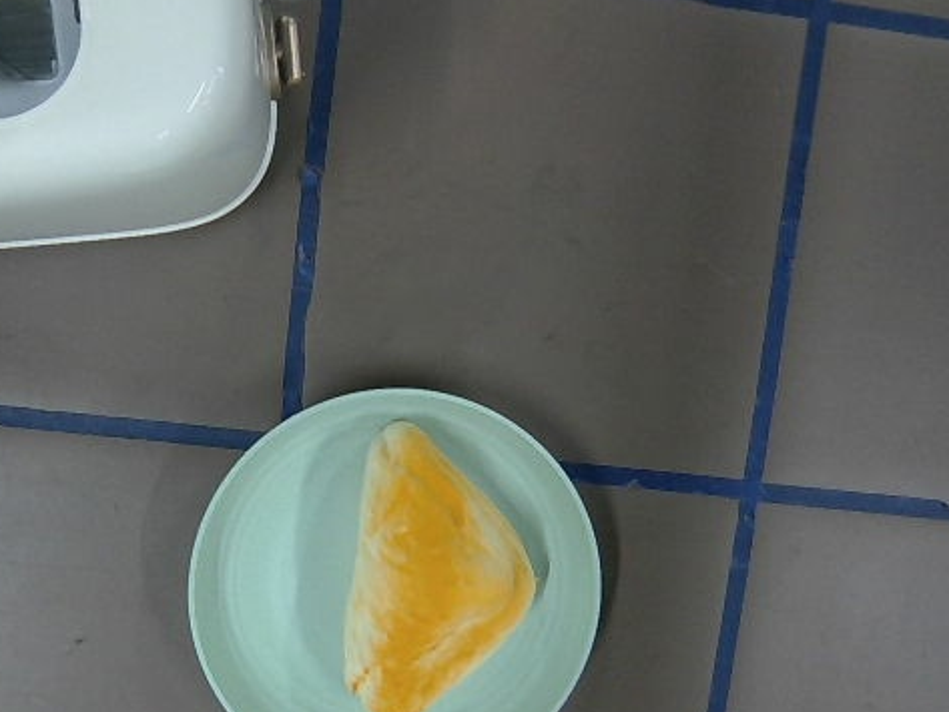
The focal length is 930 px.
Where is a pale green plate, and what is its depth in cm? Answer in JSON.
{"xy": [271, 562], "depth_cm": 46.0}
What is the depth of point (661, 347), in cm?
46.6
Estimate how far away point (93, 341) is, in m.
0.45
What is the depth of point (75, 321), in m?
0.45
